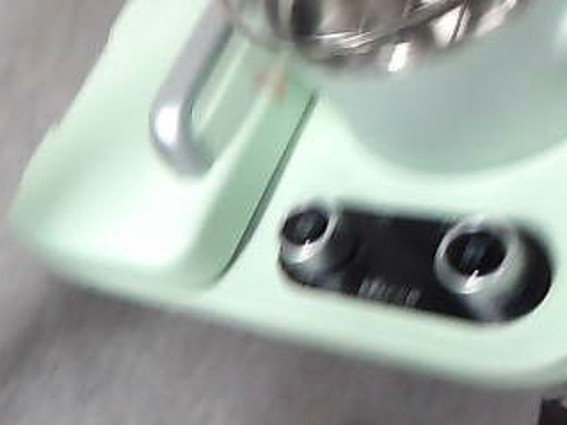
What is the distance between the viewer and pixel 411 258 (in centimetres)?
35.6

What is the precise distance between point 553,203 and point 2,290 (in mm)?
415

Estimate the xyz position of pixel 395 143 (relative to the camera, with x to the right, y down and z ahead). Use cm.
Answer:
(5.1, -3.1, 36.5)

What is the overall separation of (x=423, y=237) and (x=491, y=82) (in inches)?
2.97

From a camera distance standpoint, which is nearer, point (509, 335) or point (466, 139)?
point (509, 335)

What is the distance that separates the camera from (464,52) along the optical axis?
307 millimetres

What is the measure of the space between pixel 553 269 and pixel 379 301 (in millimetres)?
74

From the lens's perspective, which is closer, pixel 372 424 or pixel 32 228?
pixel 372 424

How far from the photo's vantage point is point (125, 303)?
519mm

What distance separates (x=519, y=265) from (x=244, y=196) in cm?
14.7

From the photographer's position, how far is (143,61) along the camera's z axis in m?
0.50

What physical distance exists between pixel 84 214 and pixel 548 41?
258 millimetres

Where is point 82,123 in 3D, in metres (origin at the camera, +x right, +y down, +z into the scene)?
(-0.124, -0.055, 0.492)

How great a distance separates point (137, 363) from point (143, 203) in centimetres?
11.7

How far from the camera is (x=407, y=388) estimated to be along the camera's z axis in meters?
0.39

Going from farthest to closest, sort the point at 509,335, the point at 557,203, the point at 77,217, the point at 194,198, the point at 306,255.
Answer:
the point at 77,217 > the point at 194,198 > the point at 306,255 > the point at 557,203 > the point at 509,335

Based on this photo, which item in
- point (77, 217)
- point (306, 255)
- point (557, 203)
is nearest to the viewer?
point (557, 203)

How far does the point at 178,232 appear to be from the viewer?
0.40m

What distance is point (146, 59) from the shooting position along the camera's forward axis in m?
0.49

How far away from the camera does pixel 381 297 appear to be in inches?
13.94

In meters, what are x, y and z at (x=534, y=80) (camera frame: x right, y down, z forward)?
(0.099, -0.052, 0.322)

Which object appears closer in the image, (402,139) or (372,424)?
(402,139)

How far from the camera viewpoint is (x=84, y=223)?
1.440 feet
